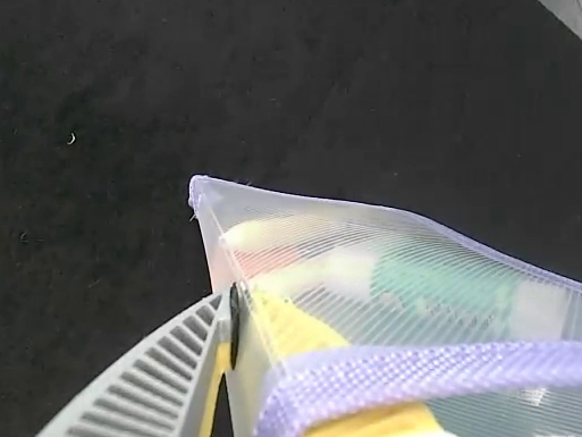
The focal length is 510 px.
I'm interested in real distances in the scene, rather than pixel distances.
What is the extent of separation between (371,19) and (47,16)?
0.593 ft

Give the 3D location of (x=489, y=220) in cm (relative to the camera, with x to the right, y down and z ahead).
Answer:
(12.2, 0.1, 31.7)

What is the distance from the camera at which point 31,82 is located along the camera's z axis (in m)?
0.268

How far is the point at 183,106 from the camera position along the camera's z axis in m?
0.283

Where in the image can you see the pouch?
(421, 282)

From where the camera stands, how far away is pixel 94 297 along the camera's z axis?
0.265m

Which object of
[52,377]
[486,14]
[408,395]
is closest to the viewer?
[408,395]

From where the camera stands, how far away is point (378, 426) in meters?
0.083

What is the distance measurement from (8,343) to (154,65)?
16.0 centimetres

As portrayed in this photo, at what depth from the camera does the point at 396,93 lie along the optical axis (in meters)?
0.311

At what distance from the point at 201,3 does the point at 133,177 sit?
0.345ft

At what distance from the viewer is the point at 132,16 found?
28.2cm

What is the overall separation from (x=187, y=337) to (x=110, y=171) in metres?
0.186

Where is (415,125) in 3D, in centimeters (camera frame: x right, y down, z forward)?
(7.5, -5.6, 31.2)

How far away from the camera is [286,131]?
0.295 metres

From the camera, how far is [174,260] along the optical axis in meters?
0.275

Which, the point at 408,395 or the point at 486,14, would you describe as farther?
the point at 486,14

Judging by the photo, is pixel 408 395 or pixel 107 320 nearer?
pixel 408 395
